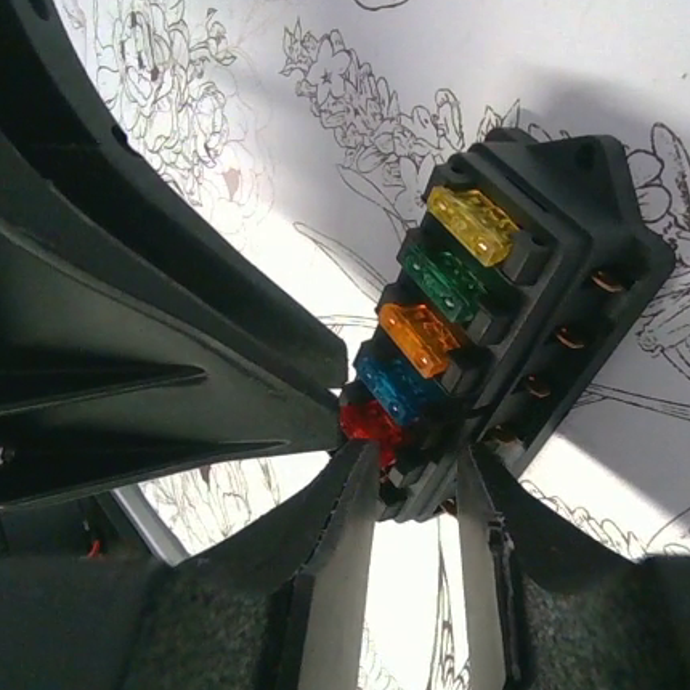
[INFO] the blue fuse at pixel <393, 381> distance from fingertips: 1.8 cm
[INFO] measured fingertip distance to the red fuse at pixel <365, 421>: 1.2 cm
